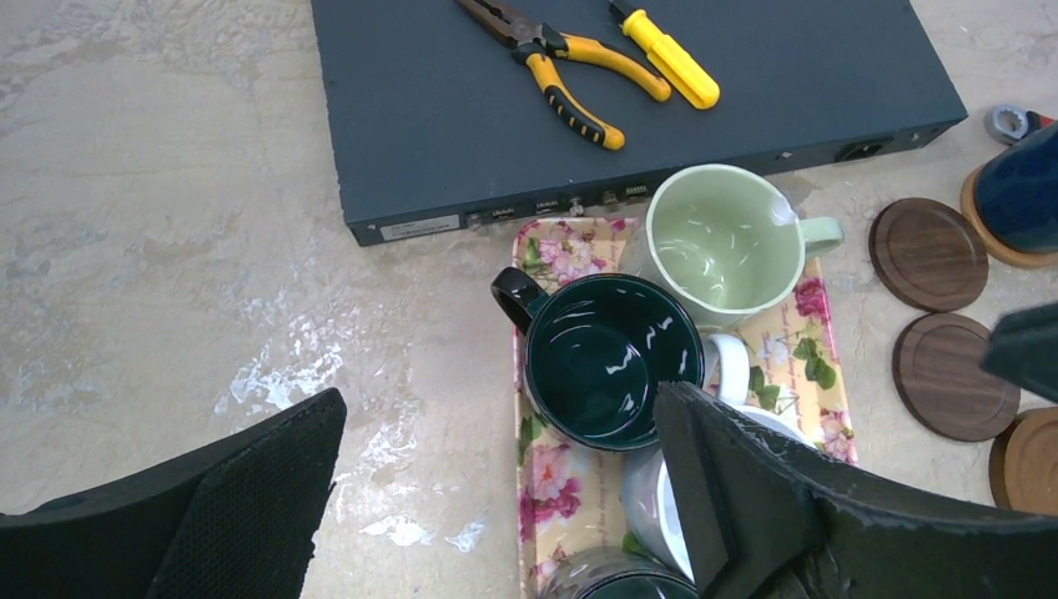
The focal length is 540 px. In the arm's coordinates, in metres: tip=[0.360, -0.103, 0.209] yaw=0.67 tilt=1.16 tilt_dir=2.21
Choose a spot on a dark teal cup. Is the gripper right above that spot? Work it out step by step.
Dark teal cup: at (611, 336)
Spot straight below the gripper: (497, 445)
Error right in the picture ≈ 0.068 m
Error up in the picture ≈ 0.065 m
Picture right, in the arm's axes = (cos(yaw), sin(yaw)) = (cos(0.67), sin(0.67)) = (0.784, 0.621)
Picture up, in the arm's axes = (-sin(yaw), cos(yaw)) = (-0.621, 0.784)
Move = error right × picture right + error up × picture up = 0.068 × (0.784, 0.621) + 0.065 × (-0.621, 0.784) = (0.013, 0.093) m
New position = tip + move = (0.360, -0.103) + (0.013, 0.093) = (0.373, -0.010) m
Distance to move = √(0.013² + 0.093²) = 0.094 m
Lined up (within 0.02 m)? 0.094 ≥ 0.02, so no
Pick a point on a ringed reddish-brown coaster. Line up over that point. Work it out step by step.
Ringed reddish-brown coaster: at (960, 399)
Spot straight below the gripper: (497, 445)
Error right in the picture ≈ 0.313 m
Error up in the picture ≈ 0.031 m
Picture right, in the arm's axes = (cos(yaw), sin(yaw)) = (cos(0.67), sin(0.67)) = (0.784, 0.621)
Picture up, in the arm's axes = (-sin(yaw), cos(yaw)) = (-0.621, 0.784)
Move = error right × picture right + error up × picture up = 0.313 × (0.784, 0.621) + 0.031 × (-0.621, 0.784) = (0.226, 0.219) m
New position = tip + move = (0.360, -0.103) + (0.226, 0.219) = (0.586, 0.116) m
Distance to move = √(0.226² + 0.219²) = 0.315 m
Lined up before the move (within 0.02 m)? 0.315 ≥ 0.02, so no
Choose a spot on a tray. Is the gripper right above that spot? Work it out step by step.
Tray: at (567, 248)
Spot straight below the gripper: (497, 445)
Error right in the picture ≈ 0.043 m
Error up in the picture ≈ 0.130 m
Picture right, in the arm's axes = (cos(yaw), sin(yaw)) = (cos(0.67), sin(0.67)) = (0.784, 0.621)
Picture up, in the arm's axes = (-sin(yaw), cos(yaw)) = (-0.621, 0.784)
Move = error right × picture right + error up × picture up = 0.043 × (0.784, 0.621) + 0.130 × (-0.621, 0.784) = (-0.047, 0.129) m
New position = tip + move = (0.360, -0.103) + (-0.047, 0.129) = (0.313, 0.026) m
Distance to move = √((-0.047)² + 0.129²) = 0.137 m
Lined up (within 0.02 m)? 0.137 ≥ 0.02, so no
